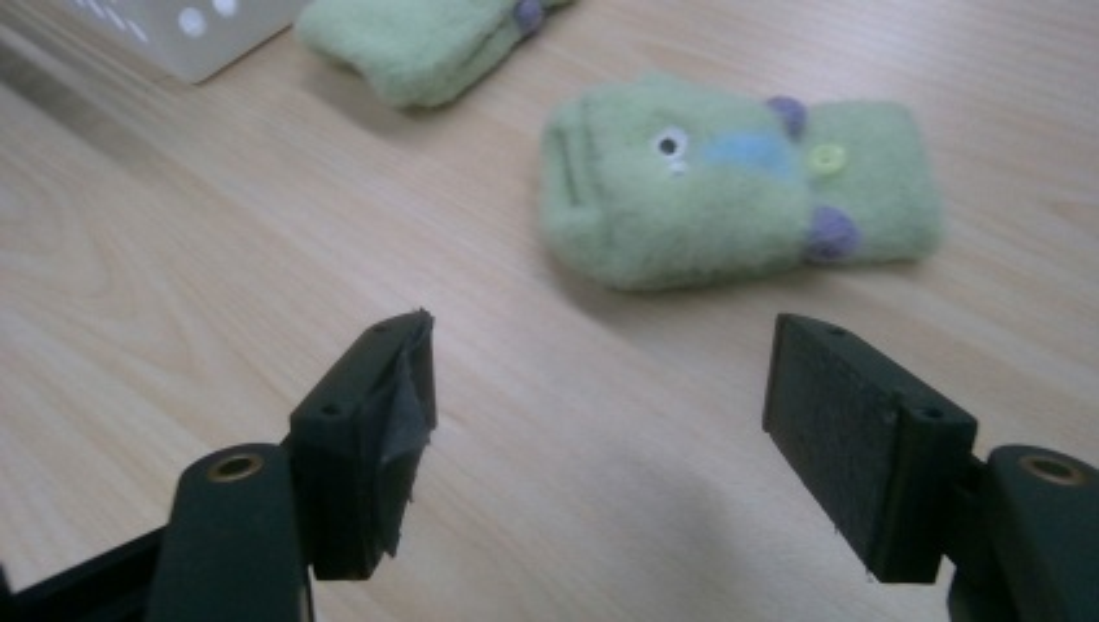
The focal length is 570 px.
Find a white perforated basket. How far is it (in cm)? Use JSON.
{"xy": [187, 34], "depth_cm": 20.8}
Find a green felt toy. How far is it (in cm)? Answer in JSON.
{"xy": [711, 187], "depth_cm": 15.0}
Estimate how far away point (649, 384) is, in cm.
14.3
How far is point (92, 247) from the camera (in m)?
0.18
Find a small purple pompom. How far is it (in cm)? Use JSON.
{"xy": [791, 110], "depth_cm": 17.3}
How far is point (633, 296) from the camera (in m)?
0.16
